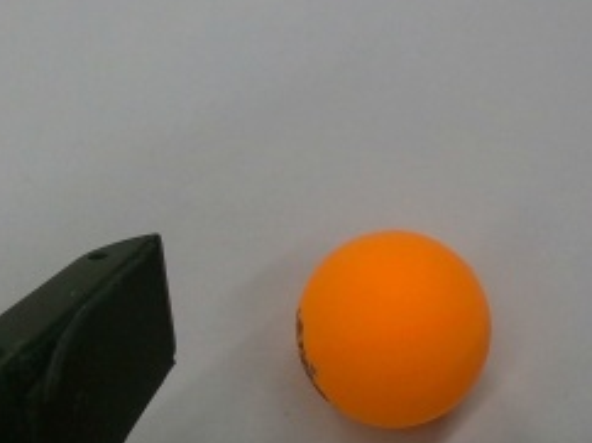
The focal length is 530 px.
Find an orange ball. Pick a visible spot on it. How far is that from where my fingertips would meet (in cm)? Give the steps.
Where the fingertips would meet: at (419, 256), depth ≈ 11.2 cm
Orange ball: at (395, 314), depth ≈ 10.1 cm
Forward = object depth - fingertip depth = 10.1 - 11.2 = -1.1 cm
Right of the fingertips ≈ -0.6 cm
Down from the fingertips ≈ 1.1 cm
Total distance = √(forward² + right² + down²) = √((-1.1)² + (-0.6)² + 1.1²) = 1.7 cm
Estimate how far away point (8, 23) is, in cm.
17.7
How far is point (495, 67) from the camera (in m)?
0.19
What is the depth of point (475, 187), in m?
0.16
